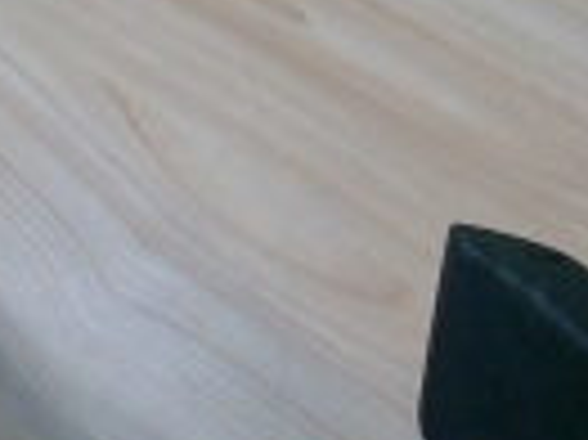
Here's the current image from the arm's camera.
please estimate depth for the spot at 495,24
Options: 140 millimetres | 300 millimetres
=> 300 millimetres
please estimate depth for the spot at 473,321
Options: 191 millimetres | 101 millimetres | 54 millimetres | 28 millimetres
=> 101 millimetres
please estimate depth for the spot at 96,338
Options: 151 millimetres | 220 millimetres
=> 220 millimetres
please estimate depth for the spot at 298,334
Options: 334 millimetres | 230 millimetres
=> 230 millimetres
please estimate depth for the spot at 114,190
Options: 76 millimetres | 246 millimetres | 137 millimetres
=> 246 millimetres
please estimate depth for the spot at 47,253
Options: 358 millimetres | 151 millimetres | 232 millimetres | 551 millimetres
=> 232 millimetres
